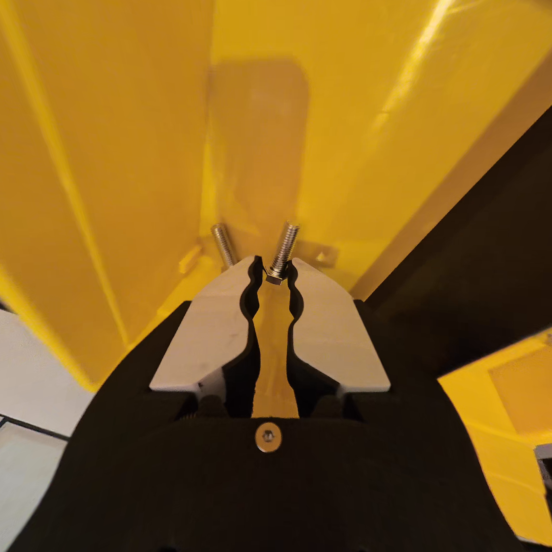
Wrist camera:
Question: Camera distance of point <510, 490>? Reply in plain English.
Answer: That's 146 millimetres.

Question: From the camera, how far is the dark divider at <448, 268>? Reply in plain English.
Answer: It's roughly 105 millimetres from the lens.

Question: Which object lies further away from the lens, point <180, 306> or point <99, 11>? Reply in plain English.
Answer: Point <180, 306>, by depth.

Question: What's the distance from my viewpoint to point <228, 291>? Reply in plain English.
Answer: Approximately 100 millimetres.

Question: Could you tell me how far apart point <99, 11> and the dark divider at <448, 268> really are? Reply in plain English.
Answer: Approximately 143 millimetres.

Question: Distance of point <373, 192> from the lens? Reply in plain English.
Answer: Approximately 121 millimetres.

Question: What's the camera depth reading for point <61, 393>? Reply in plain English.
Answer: Roughly 1950 millimetres.

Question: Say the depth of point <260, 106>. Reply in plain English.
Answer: About 106 millimetres.

